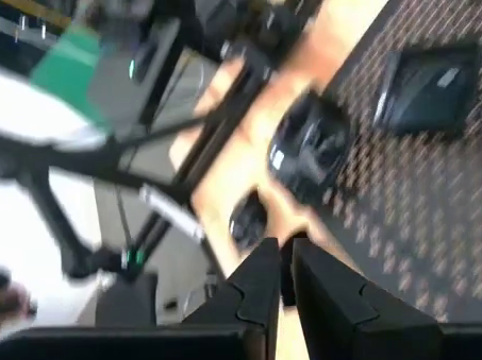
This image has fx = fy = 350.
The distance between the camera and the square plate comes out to 9 inches.
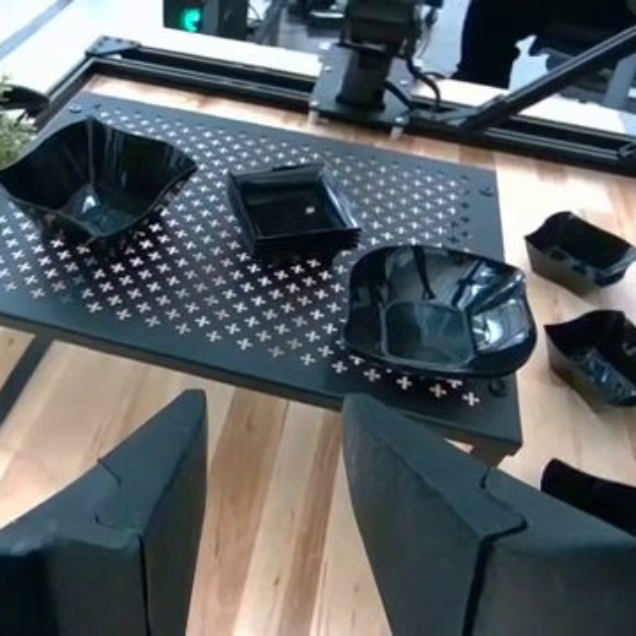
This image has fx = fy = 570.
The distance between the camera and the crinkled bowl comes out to 11 inches.
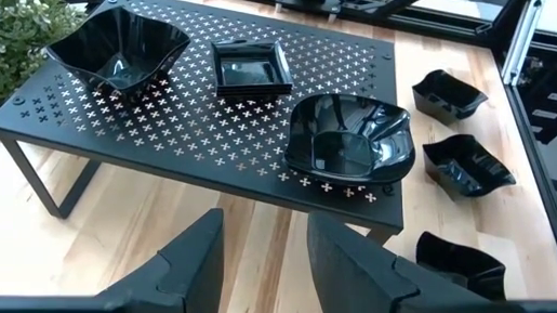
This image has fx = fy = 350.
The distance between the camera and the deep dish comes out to 10 inches.
